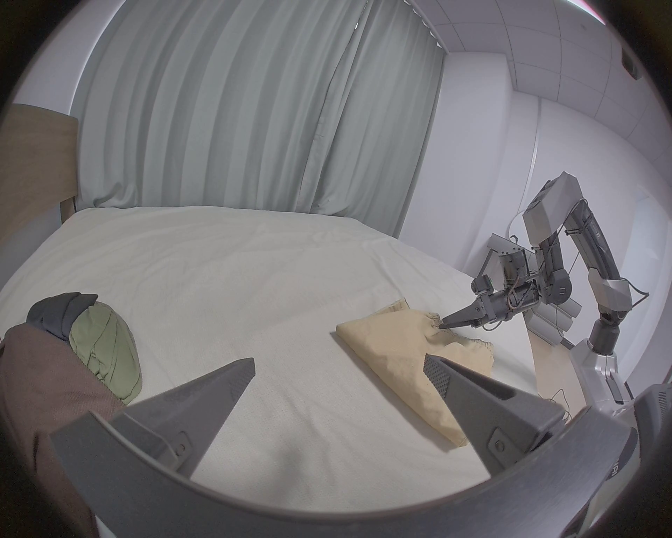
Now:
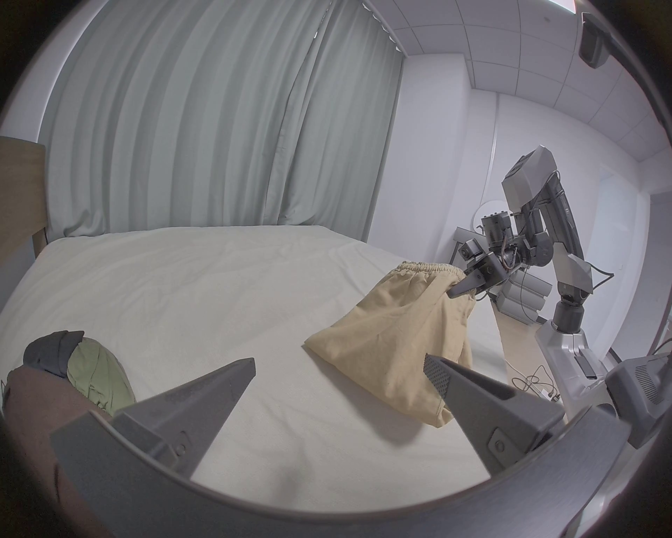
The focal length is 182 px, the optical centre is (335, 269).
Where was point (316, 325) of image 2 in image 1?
[350, 315]
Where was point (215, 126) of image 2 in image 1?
[254, 109]
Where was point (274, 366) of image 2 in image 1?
[302, 355]
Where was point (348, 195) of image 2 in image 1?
[383, 190]
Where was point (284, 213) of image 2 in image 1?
[317, 201]
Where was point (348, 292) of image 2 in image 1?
[383, 286]
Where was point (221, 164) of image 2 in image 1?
[258, 147]
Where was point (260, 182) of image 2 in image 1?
[296, 169]
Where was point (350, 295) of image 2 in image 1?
[385, 289]
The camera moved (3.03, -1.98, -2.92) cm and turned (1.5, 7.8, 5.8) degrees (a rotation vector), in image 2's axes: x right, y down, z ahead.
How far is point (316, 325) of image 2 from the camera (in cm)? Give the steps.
In image 1: (350, 315)
Lens distortion: small
Corrected for the turn = (350, 315) rotated by (-1.5, -7.8, -5.8) degrees = (330, 319)
Disparity in x = 330 - 316 = 14 px
Pixels from centre = 330 - 335 = -5 px
Depth = (focal length · move right - pixels from centre · move ahead) / disparity = (182 · 3.03 - (-5) · (-2.92)) / 14 = (551.46 - 14.6) / 14 = 536.86 / 14 = 38.3 cm
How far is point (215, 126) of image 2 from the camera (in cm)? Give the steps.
In image 1: (254, 109)
Lens distortion: too large to triangulate
Depth by eye ≈ 73.2 cm
